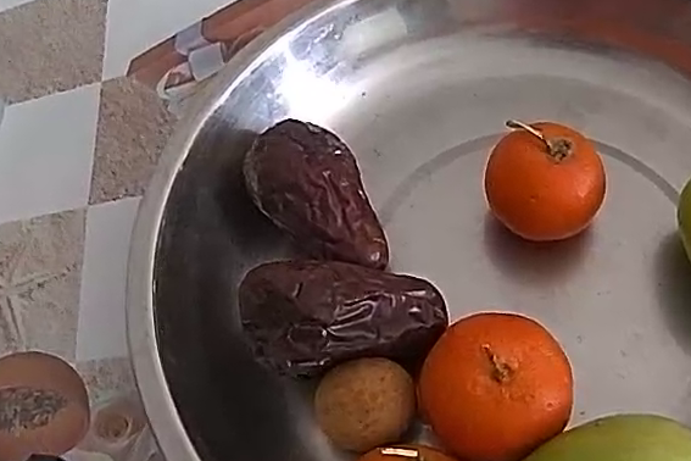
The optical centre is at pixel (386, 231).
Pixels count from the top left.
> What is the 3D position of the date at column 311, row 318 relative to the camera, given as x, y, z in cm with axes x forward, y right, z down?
18.7, -1.8, 1.7
